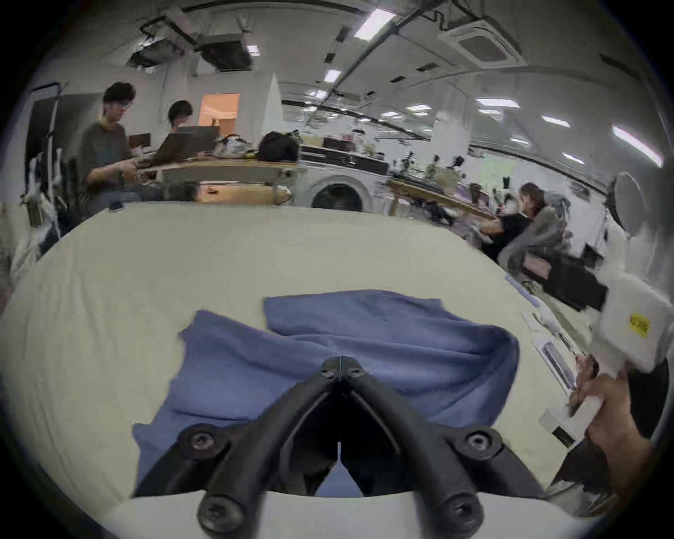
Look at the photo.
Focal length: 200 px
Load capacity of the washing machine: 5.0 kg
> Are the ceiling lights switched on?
Yes, they are on.
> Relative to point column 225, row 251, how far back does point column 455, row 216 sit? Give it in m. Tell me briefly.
3.328 meters farther.
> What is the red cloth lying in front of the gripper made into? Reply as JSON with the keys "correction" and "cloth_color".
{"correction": "The cloth in front of the gripper is not red, it is blue", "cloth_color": "blue"}
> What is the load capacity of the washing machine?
5.0 kg
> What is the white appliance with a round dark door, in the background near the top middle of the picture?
A front-loading washing machine
